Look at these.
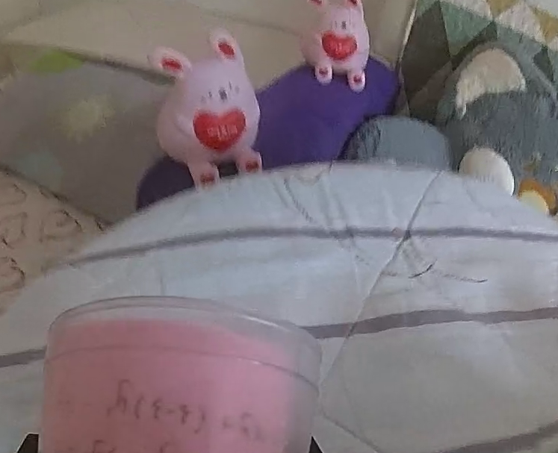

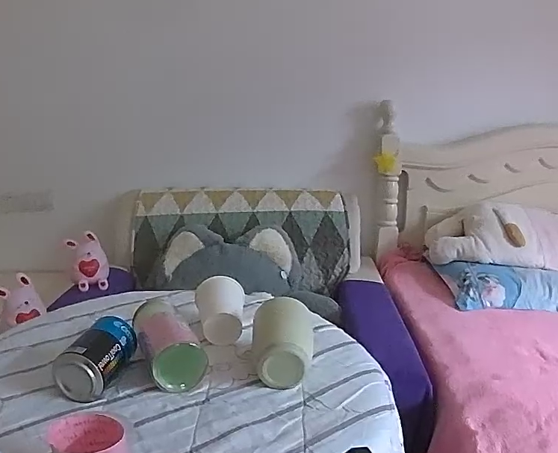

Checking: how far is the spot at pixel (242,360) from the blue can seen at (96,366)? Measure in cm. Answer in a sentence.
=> The spot at pixel (242,360) and the blue can seen at (96,366) are 18.8 centimeters apart.
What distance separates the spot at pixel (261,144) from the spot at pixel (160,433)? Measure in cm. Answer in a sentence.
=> The estimated distance from the spot at pixel (160,433) to the spot at pixel (261,144) is 121.3 centimeters.
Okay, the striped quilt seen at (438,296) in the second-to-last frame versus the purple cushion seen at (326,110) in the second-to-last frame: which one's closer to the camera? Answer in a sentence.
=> Between the striped quilt seen at (438,296) in the second-to-last frame and the purple cushion seen at (326,110) in the second-to-last frame, the one closer to the camera is the striped quilt.
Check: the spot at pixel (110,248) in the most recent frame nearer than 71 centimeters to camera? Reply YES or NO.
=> NO
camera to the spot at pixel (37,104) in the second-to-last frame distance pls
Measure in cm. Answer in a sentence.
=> The camera sees the spot at pixel (37,104) in the second-to-last frame at a depth of 91.1 centimeters.
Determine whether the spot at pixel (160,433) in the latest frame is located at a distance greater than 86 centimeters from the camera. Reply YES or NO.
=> NO
